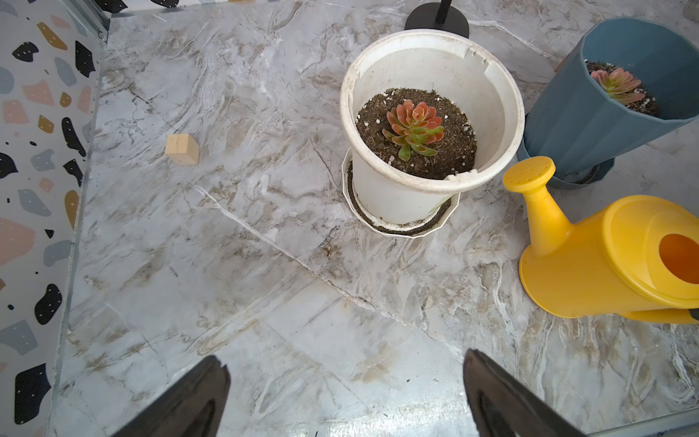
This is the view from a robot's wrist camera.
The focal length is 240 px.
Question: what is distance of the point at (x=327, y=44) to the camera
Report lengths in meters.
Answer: About 0.420 m

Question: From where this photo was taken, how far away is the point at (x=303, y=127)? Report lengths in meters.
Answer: About 0.376 m

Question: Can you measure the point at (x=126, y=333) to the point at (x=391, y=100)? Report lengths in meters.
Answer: About 0.407 m

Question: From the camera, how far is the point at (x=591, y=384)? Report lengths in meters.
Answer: About 0.285 m

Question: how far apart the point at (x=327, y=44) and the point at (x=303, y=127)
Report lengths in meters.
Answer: About 0.162 m

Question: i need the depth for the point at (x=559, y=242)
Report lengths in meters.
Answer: About 0.258 m

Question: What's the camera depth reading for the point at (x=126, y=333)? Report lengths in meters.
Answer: About 0.295 m

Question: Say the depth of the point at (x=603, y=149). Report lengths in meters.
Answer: About 0.273 m

